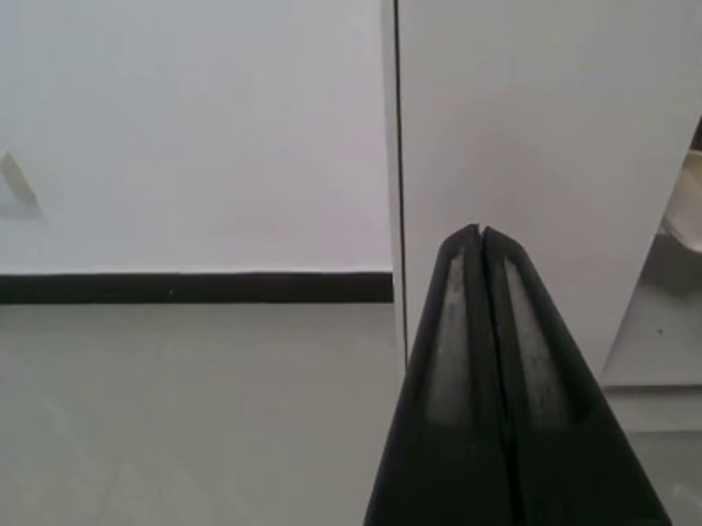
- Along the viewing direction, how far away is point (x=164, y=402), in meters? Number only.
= 0.932
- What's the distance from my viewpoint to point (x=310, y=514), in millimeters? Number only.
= 791
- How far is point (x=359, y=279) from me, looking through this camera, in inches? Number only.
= 38.9
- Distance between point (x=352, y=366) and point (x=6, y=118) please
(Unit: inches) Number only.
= 22.8
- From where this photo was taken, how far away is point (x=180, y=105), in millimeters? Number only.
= 795
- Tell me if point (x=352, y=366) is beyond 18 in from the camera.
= yes
